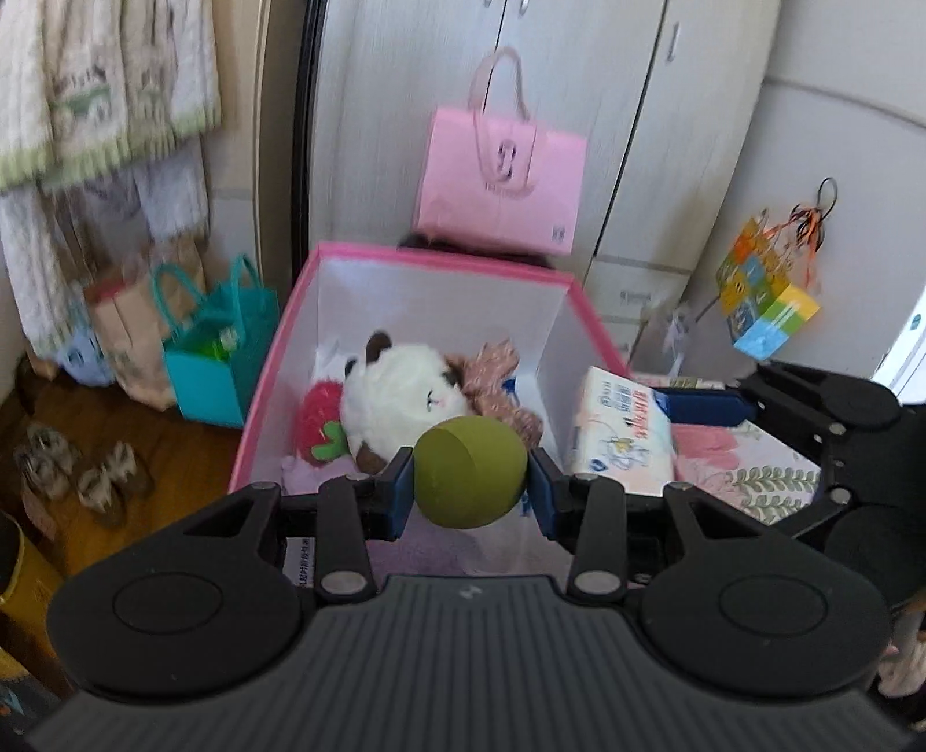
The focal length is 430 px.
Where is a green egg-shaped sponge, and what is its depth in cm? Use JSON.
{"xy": [470, 463], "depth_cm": 12.5}
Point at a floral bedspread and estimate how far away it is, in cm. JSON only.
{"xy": [744, 465], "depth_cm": 36.1}
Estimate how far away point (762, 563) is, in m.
0.053
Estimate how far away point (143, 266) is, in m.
0.780
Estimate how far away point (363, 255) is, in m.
0.307
